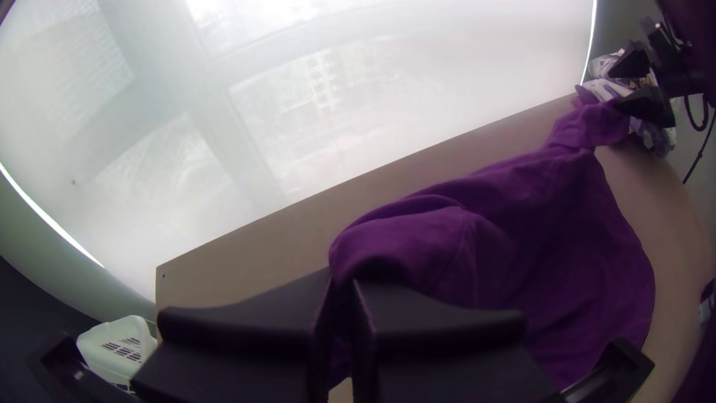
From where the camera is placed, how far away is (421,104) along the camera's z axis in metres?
0.577

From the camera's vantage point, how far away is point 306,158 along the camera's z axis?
0.578 meters

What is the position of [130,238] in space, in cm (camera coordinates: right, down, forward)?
(-56.7, 8.6, 52.1)

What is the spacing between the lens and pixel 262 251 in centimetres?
34.5

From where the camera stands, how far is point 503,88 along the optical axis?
614 millimetres

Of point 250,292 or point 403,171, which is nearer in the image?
point 250,292

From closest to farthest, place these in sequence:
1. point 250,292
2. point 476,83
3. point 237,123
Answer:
point 250,292 → point 237,123 → point 476,83

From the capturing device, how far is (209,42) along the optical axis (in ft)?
1.134

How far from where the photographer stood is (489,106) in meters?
0.645

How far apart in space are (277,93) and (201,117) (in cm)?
16.0

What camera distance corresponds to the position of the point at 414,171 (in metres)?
0.373

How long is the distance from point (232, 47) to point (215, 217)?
398 mm

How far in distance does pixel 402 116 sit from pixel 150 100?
22.02 inches

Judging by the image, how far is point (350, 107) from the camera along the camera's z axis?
20.87 inches

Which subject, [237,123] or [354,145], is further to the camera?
[354,145]

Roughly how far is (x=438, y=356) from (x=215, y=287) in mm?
359

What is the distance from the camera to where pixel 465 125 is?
66.6 centimetres

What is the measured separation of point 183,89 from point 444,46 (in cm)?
58.1

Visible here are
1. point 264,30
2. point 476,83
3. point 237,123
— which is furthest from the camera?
point 476,83

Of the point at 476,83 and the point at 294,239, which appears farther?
the point at 476,83

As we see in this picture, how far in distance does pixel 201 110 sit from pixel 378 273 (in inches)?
19.17

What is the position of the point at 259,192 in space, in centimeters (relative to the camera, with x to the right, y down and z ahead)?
(-19.2, -3.3, 59.2)

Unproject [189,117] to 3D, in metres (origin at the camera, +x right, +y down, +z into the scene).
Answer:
(-0.296, -0.175, 0.422)
